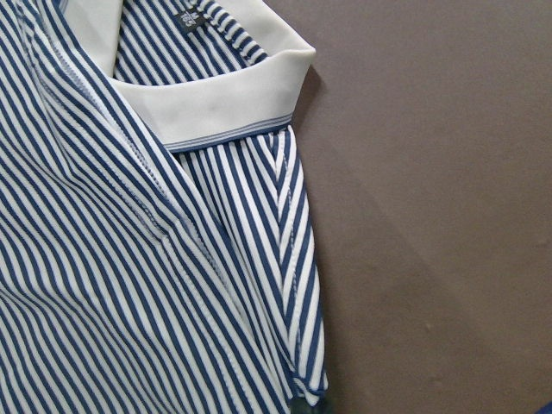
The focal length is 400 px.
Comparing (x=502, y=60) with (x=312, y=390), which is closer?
(x=312, y=390)

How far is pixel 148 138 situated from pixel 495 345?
18.9 centimetres

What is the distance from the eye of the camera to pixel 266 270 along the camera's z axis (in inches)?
7.08

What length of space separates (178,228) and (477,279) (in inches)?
5.63

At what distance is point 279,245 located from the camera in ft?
0.598

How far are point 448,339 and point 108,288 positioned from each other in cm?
16.6

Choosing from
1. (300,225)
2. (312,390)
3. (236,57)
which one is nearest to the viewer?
(312,390)

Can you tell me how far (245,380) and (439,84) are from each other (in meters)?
0.171

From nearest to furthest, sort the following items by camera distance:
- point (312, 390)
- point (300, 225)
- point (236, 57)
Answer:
point (312, 390)
point (300, 225)
point (236, 57)

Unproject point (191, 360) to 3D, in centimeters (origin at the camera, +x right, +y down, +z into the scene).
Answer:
(-4.1, 7.3, 18.8)

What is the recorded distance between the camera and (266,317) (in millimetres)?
178

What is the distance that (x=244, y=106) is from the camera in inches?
7.80

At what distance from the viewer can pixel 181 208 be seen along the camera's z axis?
0.194 m

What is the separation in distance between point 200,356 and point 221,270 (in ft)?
0.134

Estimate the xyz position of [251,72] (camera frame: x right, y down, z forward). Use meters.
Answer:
(-0.013, -0.066, 0.199)

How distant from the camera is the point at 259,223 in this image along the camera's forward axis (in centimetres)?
18.6

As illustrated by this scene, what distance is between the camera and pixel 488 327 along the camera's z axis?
180 millimetres

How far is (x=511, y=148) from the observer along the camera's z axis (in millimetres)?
190

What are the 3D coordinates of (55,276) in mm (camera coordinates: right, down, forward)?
(-114, 36, 205)

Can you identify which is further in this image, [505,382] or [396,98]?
[396,98]

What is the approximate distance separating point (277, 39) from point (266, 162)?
0.214 ft

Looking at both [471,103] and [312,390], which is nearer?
[312,390]

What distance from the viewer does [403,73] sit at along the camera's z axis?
0.203 metres
